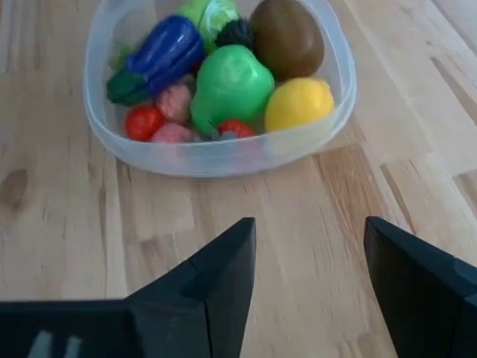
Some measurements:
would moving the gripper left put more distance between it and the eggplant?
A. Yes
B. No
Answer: B
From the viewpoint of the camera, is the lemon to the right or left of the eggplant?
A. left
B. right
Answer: B
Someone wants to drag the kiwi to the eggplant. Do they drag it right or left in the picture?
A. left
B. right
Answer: A
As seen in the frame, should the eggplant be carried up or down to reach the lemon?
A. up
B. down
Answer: B
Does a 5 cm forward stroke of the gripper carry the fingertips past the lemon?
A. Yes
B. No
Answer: B
